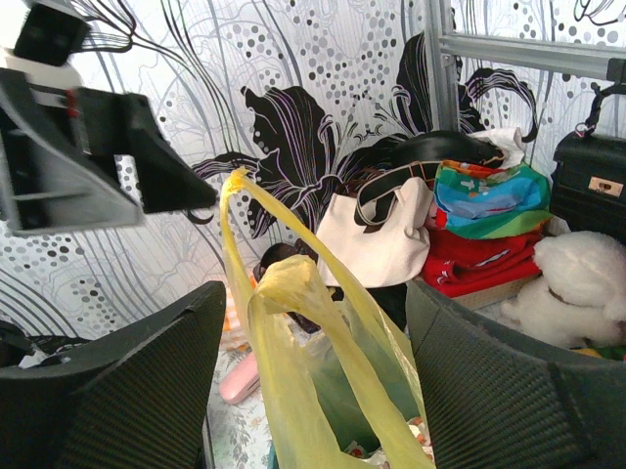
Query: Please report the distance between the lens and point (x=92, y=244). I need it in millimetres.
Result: 755
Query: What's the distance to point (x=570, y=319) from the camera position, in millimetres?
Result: 571
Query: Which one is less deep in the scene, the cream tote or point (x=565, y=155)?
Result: point (x=565, y=155)
